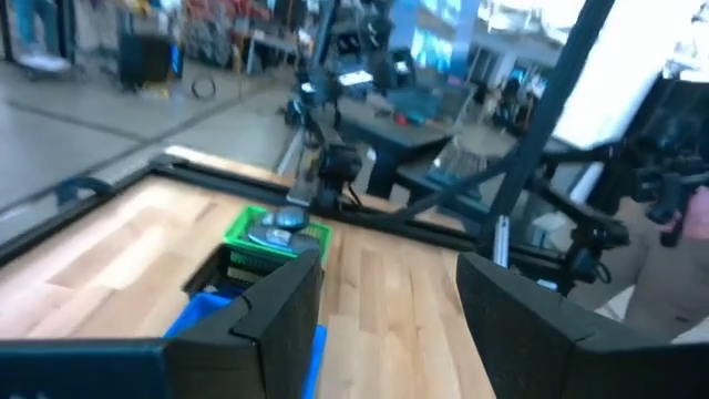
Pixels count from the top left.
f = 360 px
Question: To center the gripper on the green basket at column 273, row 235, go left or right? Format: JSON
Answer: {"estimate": "left"}

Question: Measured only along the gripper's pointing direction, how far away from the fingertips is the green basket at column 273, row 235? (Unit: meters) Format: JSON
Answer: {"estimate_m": 0.373}

